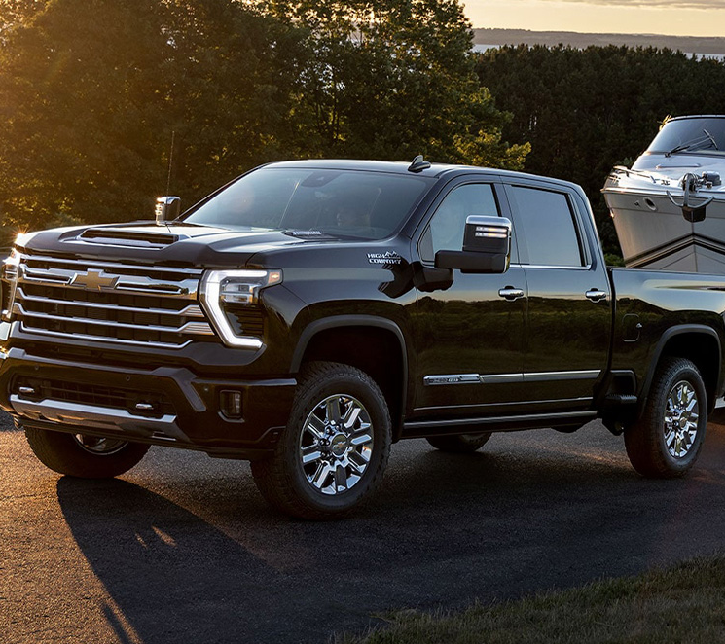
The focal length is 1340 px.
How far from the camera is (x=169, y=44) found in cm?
5104

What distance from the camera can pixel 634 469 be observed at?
1058 centimetres

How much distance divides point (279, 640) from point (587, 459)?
19.3 ft

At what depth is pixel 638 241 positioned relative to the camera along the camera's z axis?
15901 millimetres

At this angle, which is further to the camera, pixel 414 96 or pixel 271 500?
pixel 414 96

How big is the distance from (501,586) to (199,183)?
1705 inches

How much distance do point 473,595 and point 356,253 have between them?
2245mm

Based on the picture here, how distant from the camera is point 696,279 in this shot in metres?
10.6

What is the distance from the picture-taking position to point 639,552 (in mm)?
7607

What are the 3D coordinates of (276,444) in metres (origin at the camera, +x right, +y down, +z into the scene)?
(-0.47, 0.67, 7.37)

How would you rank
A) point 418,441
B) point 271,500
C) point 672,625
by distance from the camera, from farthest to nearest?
point 418,441 → point 271,500 → point 672,625

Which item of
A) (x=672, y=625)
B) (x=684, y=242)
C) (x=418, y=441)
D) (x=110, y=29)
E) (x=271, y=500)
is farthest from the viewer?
(x=110, y=29)

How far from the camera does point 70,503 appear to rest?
7883 mm

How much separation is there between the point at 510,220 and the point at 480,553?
2556mm

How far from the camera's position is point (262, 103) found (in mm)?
50643

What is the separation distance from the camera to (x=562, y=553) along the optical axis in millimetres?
7514

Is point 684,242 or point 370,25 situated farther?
point 370,25

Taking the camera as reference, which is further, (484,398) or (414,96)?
(414,96)

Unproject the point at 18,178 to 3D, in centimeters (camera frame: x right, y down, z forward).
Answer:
(-1313, -547, 5116)

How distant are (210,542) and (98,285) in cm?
156

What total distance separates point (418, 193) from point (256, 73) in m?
44.6

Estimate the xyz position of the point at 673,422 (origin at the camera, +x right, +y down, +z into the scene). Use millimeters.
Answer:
(2434, 788, 10407)

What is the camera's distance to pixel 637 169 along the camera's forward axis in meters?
16.7
